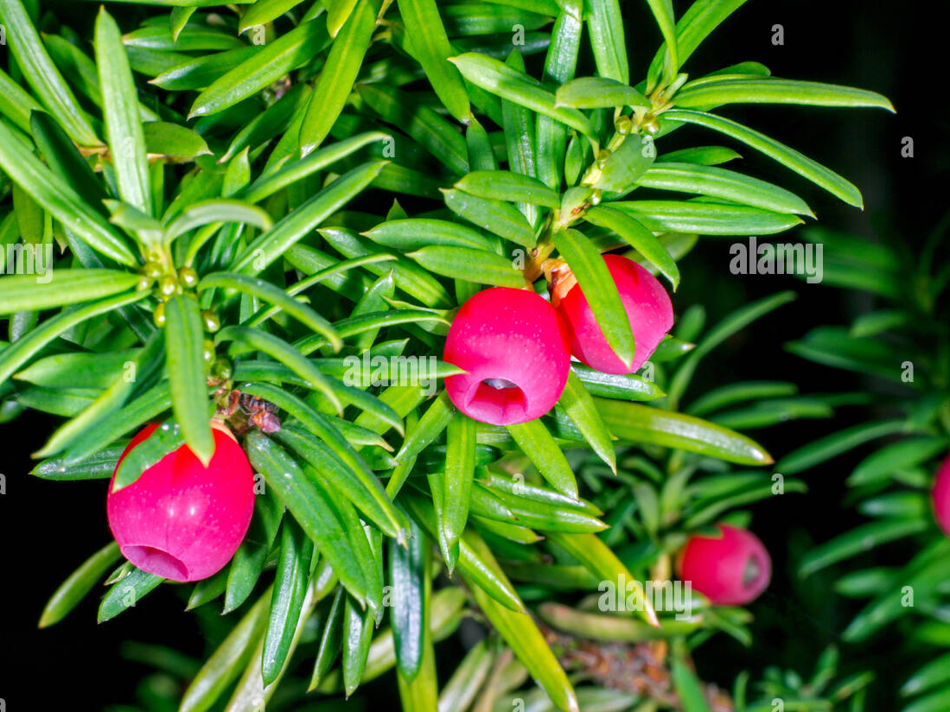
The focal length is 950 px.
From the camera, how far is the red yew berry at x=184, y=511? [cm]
It's roughly 6.9 centimeters from the lens.
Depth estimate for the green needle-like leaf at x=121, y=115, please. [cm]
About 6.8 centimeters from the camera.
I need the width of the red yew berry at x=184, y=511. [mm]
I'd put it at 12 millimeters.
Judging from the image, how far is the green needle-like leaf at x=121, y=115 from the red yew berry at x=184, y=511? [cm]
Around 2.9 centimeters, point to point.
